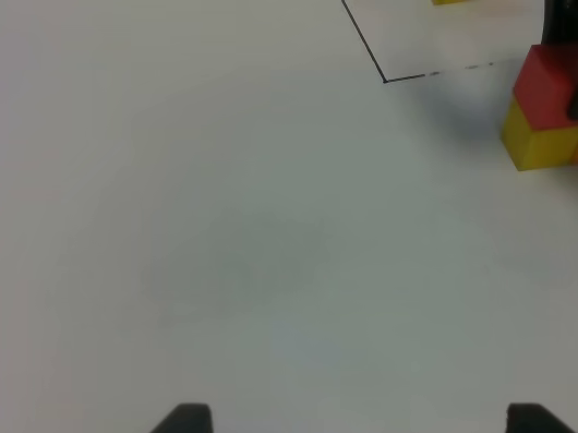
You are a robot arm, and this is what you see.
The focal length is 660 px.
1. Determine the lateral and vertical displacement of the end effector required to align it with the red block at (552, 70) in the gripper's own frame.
5.1 inches to the right, 0.9 inches up
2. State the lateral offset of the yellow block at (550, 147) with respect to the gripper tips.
5.5 inches to the right
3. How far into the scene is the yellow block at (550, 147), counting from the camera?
18.1 inches
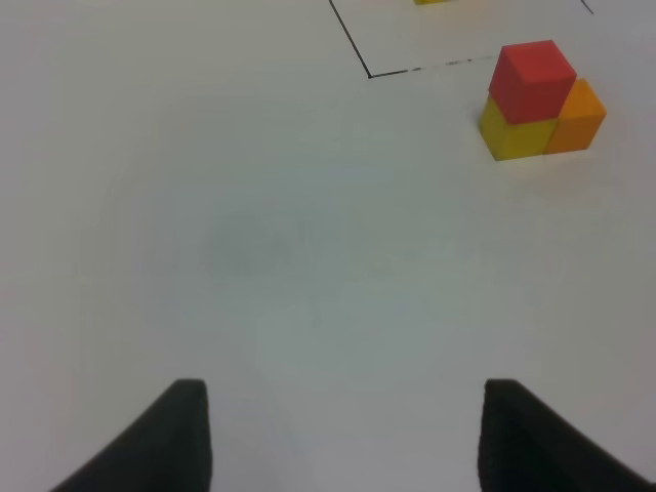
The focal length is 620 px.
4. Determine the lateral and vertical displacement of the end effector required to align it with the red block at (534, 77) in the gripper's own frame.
5.3 inches to the right, 0.7 inches up
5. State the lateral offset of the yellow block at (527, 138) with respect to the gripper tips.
5.6 inches to the right
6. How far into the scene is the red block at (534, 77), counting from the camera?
16.6 inches
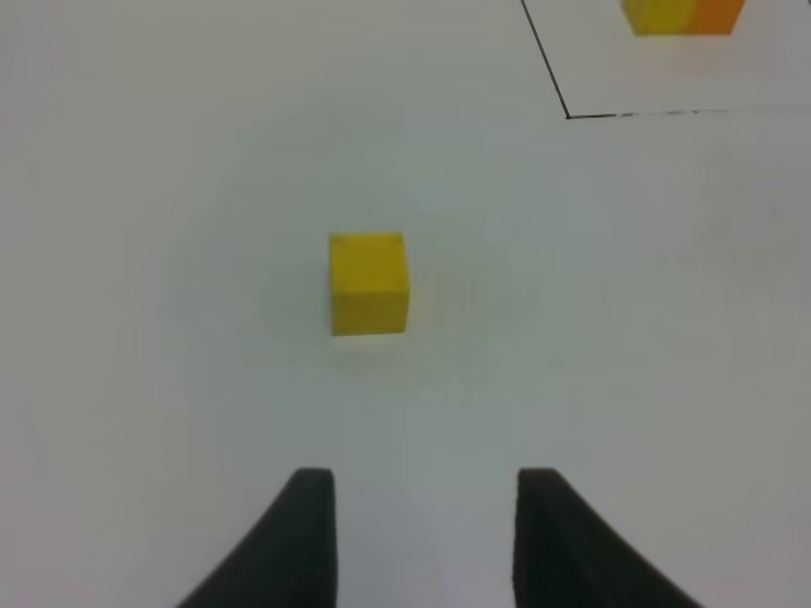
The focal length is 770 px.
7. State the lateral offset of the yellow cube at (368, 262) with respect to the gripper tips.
0.9 inches to the left
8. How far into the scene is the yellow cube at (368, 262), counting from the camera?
14.8 inches
